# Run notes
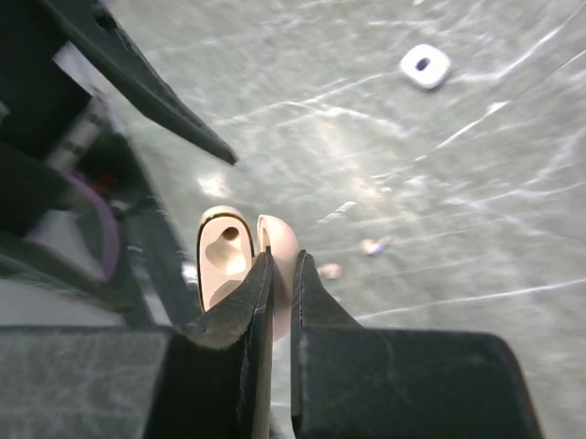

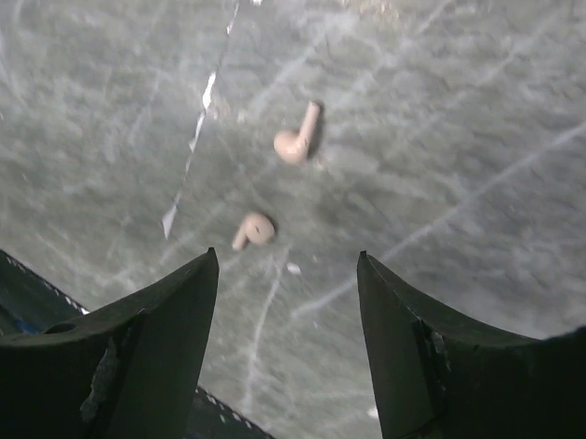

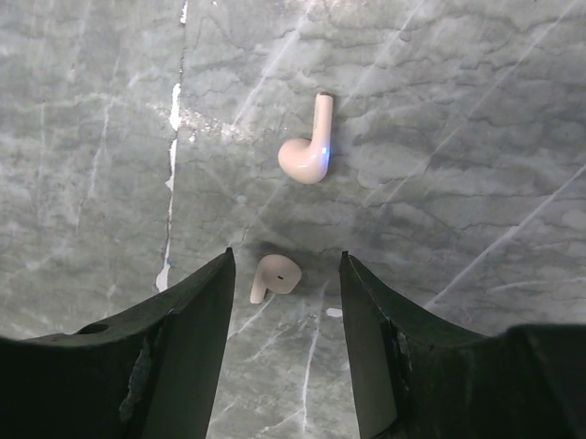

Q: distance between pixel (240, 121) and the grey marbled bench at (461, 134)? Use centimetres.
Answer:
8.0
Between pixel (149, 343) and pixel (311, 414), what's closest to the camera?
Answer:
pixel (149, 343)
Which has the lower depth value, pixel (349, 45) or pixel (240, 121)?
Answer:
pixel (349, 45)
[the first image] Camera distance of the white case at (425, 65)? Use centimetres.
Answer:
43.6
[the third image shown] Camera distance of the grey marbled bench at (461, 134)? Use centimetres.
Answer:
12.2
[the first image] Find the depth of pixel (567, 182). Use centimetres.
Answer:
39.5
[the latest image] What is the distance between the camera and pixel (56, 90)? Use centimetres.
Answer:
15.9
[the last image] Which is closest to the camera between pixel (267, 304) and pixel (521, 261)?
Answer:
pixel (521, 261)
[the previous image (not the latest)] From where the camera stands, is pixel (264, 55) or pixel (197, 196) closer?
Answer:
pixel (264, 55)
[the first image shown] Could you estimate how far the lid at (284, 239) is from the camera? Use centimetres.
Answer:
13.9
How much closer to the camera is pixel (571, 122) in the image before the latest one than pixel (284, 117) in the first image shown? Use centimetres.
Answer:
33.6
